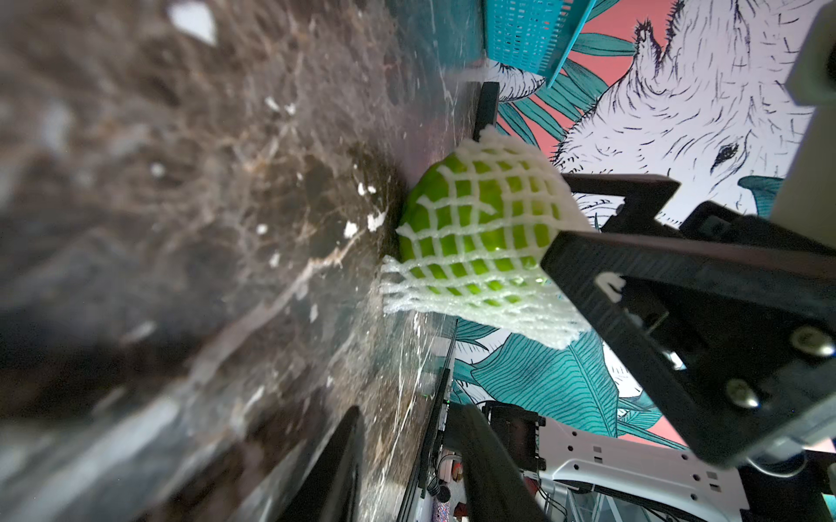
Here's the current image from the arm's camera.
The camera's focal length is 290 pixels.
For the fingertips to be even with the blue basket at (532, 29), the arm must advance 35.6 centimeters.
For alignment with the blue basket, the direction of travel is right.
